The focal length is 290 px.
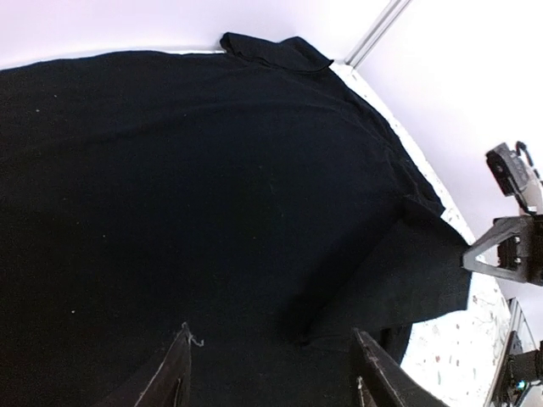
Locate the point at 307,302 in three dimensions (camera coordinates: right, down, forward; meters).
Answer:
(0.036, 0.095, 0.256)

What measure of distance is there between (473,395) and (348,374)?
0.270 metres

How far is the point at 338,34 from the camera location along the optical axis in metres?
0.560

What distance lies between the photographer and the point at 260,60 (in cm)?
43.3

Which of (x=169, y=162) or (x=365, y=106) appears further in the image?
(x=365, y=106)

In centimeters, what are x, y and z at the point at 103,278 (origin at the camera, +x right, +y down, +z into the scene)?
(-12.3, 5.9, 18.6)

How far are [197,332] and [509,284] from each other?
0.704 m

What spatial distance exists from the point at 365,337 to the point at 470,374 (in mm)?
416

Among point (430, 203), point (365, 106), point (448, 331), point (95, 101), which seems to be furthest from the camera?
point (365, 106)

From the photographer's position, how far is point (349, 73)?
598 mm

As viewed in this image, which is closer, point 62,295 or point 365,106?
point 62,295

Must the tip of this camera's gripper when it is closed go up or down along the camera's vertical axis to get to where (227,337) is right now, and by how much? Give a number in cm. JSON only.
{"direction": "down", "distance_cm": 5.6}

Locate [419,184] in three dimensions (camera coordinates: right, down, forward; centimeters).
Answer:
(26.9, -2.7, 46.9)

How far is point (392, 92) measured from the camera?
0.629 metres

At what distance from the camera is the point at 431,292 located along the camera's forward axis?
0.241 metres

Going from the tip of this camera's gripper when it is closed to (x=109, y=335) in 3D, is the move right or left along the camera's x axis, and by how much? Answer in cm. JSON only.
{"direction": "left", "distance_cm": 11.3}

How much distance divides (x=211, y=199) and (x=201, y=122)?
9.9 centimetres

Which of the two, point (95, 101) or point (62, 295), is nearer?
point (62, 295)

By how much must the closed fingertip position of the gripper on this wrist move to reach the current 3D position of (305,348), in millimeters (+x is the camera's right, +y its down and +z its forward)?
(32, 80, 137)

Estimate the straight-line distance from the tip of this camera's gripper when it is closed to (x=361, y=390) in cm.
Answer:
3.6

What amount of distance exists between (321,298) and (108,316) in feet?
0.624

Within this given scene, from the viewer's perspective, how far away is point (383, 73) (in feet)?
2.072

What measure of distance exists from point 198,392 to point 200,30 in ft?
1.496

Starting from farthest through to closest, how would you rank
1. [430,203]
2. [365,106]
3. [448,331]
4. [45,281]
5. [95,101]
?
1. [365,106]
2. [430,203]
3. [448,331]
4. [95,101]
5. [45,281]

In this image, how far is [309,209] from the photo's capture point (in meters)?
0.318

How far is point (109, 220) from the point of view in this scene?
0.210 meters

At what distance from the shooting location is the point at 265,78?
415mm
